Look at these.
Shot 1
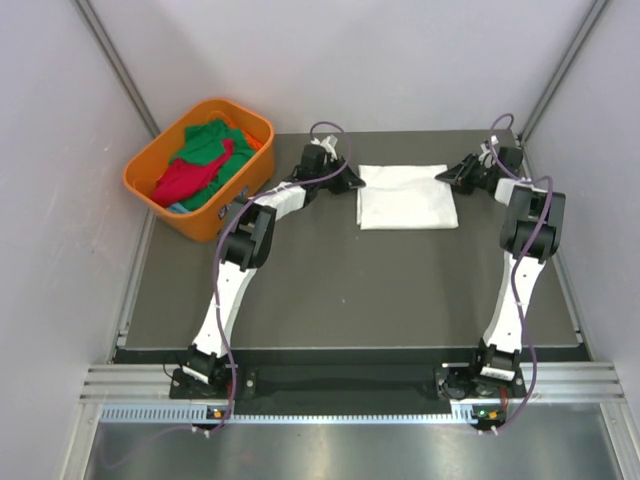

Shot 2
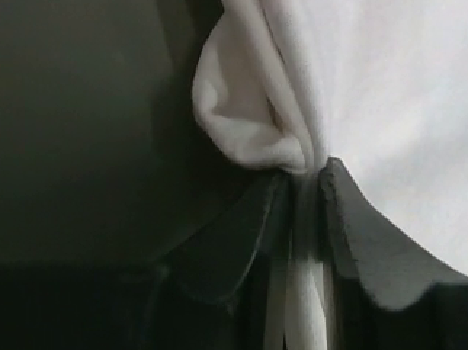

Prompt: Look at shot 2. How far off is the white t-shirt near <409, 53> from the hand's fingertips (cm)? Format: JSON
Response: {"answer_cm": 5.6}

